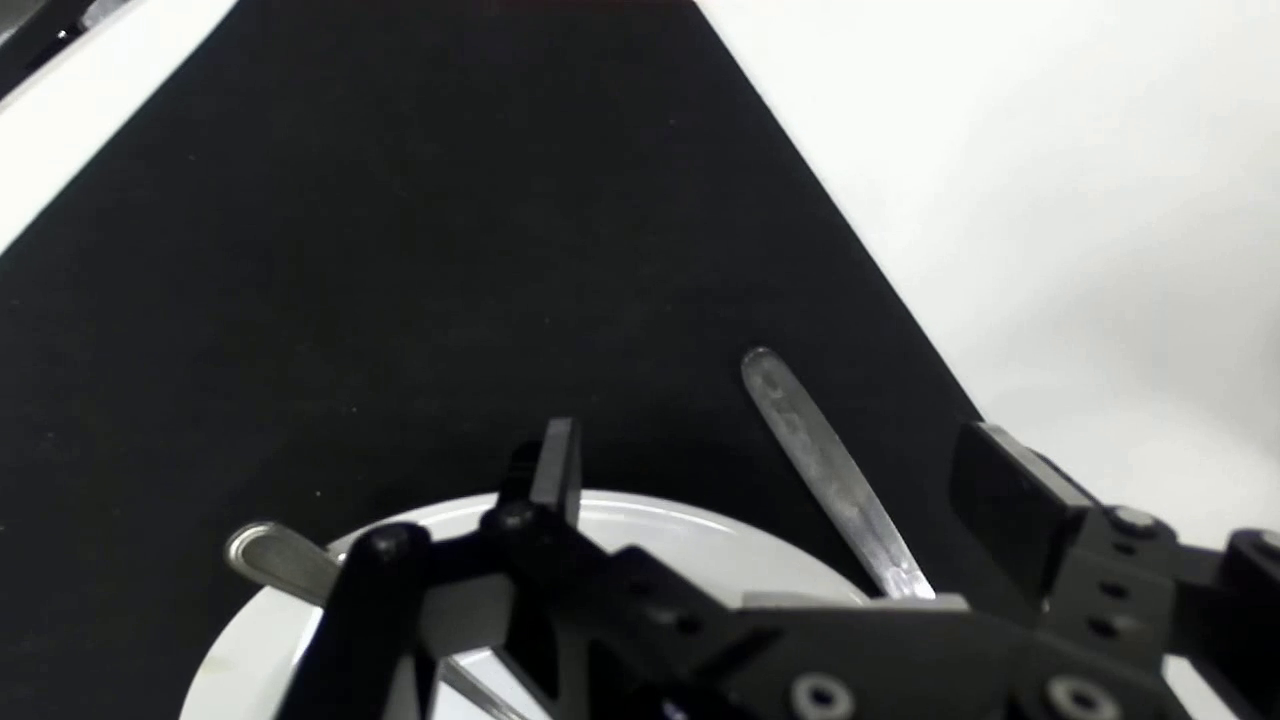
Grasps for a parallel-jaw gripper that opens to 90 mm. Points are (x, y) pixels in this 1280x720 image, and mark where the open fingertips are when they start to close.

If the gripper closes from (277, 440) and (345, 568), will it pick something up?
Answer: Yes

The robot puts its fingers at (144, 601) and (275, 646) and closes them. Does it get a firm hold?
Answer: No

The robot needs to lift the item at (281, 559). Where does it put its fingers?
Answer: [[239, 460], [380, 539]]

